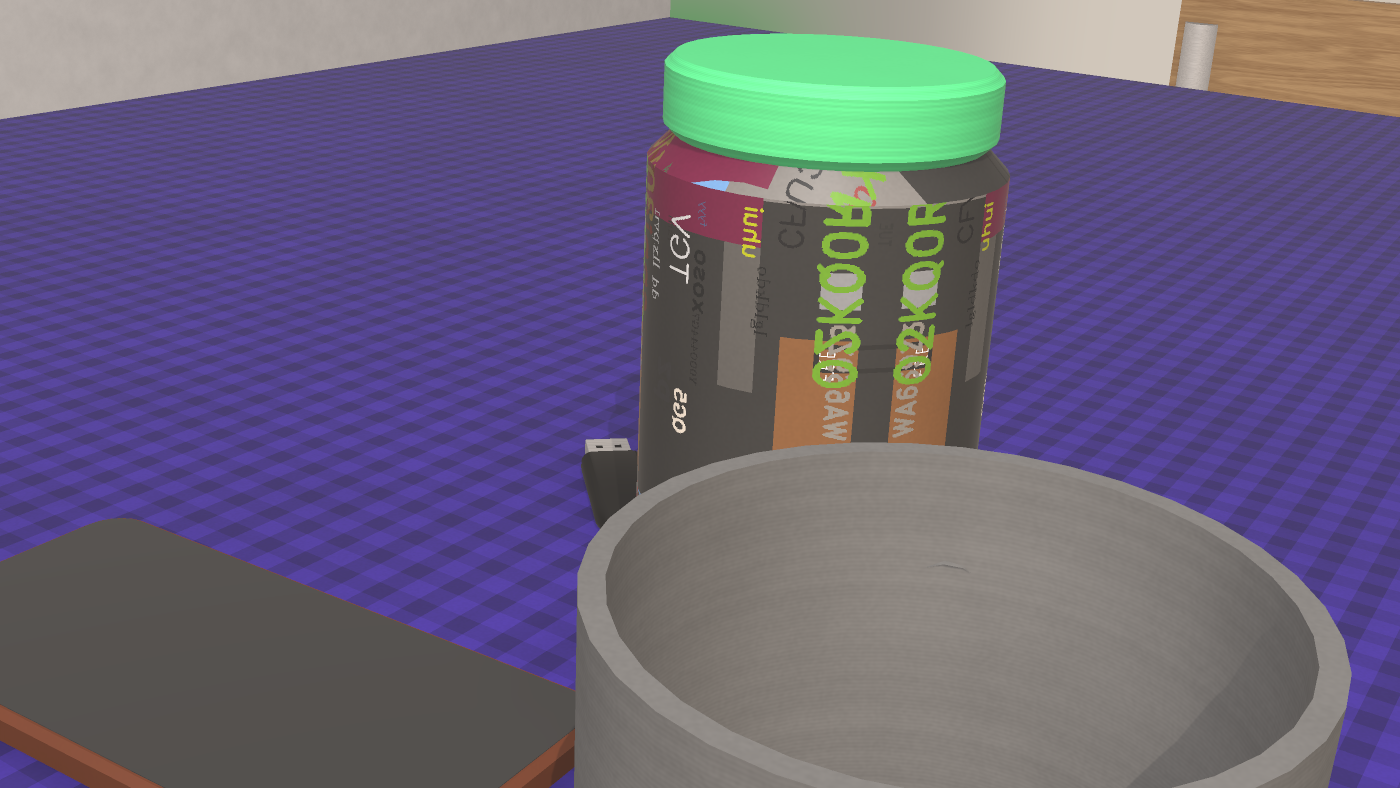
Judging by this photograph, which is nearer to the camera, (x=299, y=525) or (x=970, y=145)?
(x=970, y=145)

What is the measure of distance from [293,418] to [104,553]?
107 millimetres

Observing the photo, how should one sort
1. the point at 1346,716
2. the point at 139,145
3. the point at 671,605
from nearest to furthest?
the point at 671,605 < the point at 1346,716 < the point at 139,145

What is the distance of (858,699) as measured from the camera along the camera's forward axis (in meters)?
0.212

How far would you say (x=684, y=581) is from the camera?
19.1 cm

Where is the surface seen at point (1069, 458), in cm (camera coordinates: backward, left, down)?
(-45.5, -10.9, 1.9)

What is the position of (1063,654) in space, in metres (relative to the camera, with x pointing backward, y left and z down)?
(-0.201, -0.048, 0.034)

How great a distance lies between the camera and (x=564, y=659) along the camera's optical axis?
0.338 meters

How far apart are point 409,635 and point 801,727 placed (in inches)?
5.51

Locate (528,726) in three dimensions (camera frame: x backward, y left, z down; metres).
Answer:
(-0.299, 0.033, 0.065)

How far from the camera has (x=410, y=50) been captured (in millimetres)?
4000

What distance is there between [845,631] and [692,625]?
0.081 ft

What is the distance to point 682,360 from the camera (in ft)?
0.961

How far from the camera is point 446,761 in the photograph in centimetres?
28.7

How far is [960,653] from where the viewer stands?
8.19 inches

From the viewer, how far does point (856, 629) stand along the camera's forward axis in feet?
0.682

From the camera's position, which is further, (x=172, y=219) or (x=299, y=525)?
(x=172, y=219)

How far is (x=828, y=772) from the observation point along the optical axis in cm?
13.2

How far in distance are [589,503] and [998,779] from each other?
8.42 inches

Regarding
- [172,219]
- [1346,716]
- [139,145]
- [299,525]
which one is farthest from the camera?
[139,145]

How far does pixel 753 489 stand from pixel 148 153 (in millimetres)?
650

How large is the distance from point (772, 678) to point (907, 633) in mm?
19

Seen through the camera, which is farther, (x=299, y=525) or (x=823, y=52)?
(x=299, y=525)
